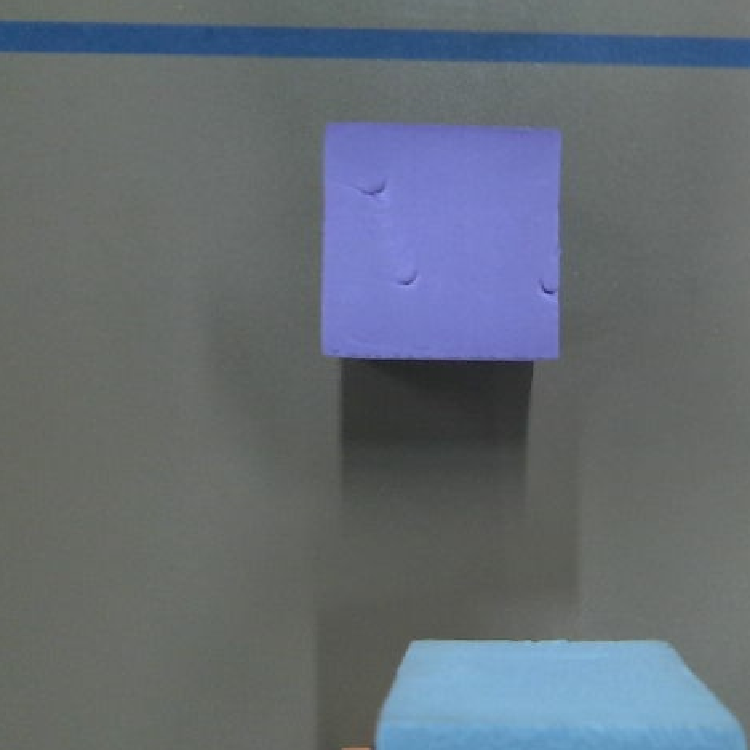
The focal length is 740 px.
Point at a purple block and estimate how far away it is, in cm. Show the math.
Location: (438, 211)
Opposite edges: (323, 240), (556, 243)
Apparent size = sqrt((556 - 323)^2 + (243 - 240)^2) = 233 px
Physical size: about 6.1 cm
Depth = focal length * physical size / apparent size = 740 * 6.1 / 233 = 19.4 cm
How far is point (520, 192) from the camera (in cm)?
19.6
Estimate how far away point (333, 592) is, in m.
0.26
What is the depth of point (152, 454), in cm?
25.3
